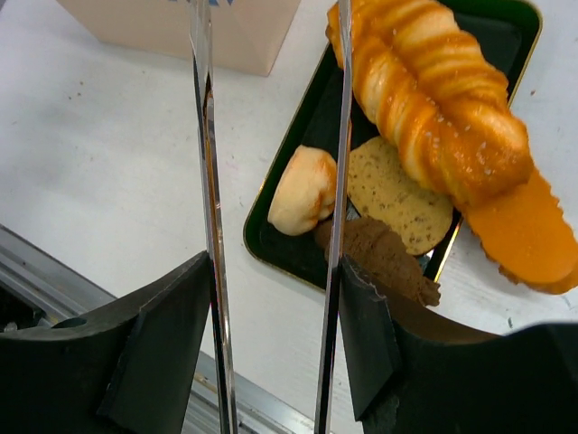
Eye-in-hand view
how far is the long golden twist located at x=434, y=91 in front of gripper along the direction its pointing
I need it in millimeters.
162 mm along the approach axis.
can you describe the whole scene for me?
a dark green tray sits on a white surface, holding a long golden braided loaf, a pale roll, a speckled round slice and a brown piece. an orange slice lies partly under the loaf at the tray's edge, and a cardboard-coloured box is at the top. the black gripper with two thin shiny fingers comes in from the bottom.
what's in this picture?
a gripper's two fingers reach over a white surface toward a dark tray of bread-like items.
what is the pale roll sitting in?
it's in the dark green tray.
